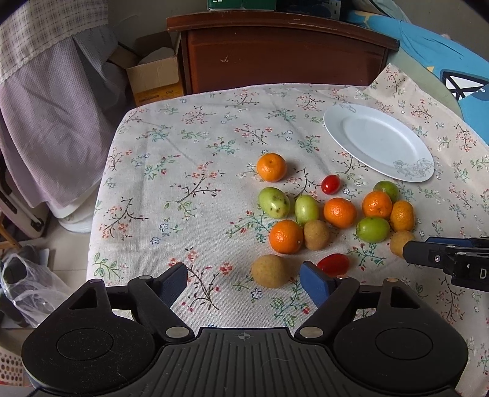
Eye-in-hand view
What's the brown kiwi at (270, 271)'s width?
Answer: 1 inch.
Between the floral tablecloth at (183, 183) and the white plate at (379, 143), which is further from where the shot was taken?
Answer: The white plate.
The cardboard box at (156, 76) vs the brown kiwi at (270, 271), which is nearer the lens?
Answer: The brown kiwi.
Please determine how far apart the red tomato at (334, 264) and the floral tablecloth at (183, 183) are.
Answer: 7 inches.
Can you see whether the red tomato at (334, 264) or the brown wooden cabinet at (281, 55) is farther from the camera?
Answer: The brown wooden cabinet.
